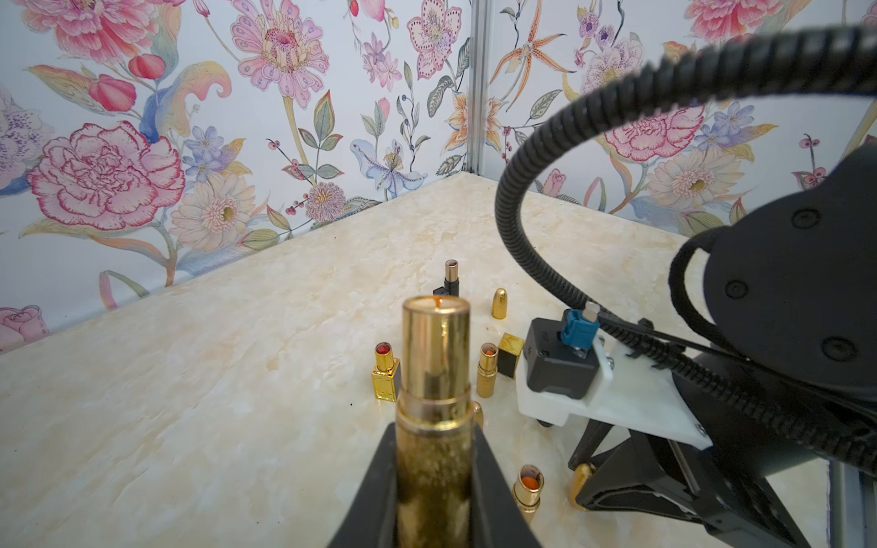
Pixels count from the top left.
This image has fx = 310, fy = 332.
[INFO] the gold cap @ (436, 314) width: 0.6 in.
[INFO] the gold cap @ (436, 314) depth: 2.8 in.
